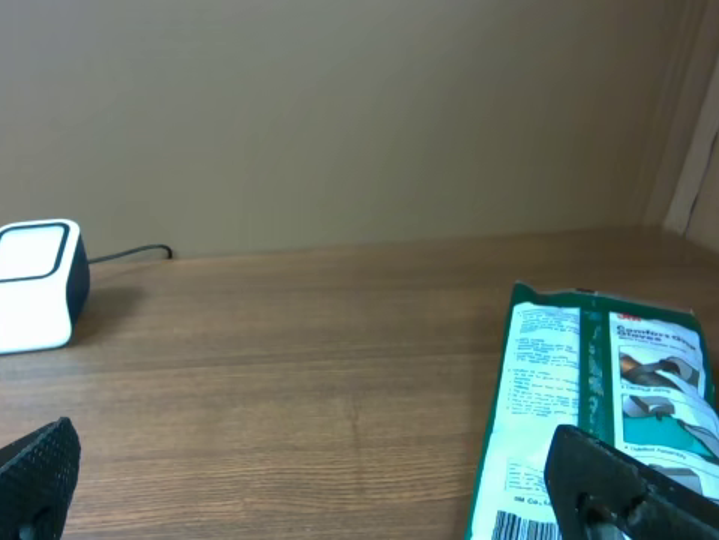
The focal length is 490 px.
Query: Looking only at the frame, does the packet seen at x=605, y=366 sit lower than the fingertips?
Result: No.
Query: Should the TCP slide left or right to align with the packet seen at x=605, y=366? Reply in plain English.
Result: Right, no doubt.
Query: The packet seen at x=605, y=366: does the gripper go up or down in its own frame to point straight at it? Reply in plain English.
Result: Go down.
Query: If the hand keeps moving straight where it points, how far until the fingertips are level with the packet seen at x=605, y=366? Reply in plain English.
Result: Roughly 20.4 cm ahead of the tips.
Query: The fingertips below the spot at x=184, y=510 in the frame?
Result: No.
